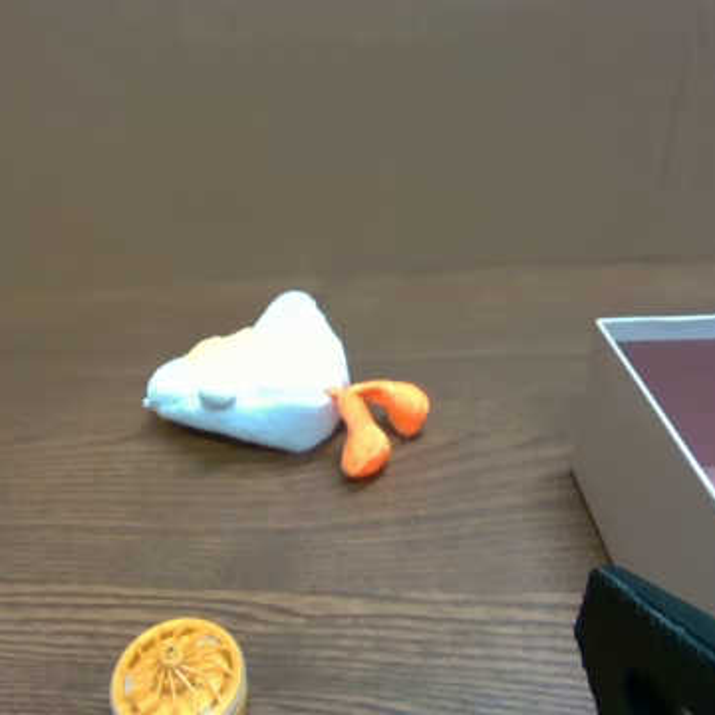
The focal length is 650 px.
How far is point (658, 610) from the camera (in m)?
0.078
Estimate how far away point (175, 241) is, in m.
0.619
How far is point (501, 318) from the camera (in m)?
0.505
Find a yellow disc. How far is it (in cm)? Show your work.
Position in the image: (181, 666)
Endpoints: (118, 666), (243, 666)
Span in pixels = 243 - 118 = 125 px
Physical span ≈ 4.9 cm
Depth = focal length × physical span / span in pixels = 650 × 4.9 / 125 = 25.5 cm
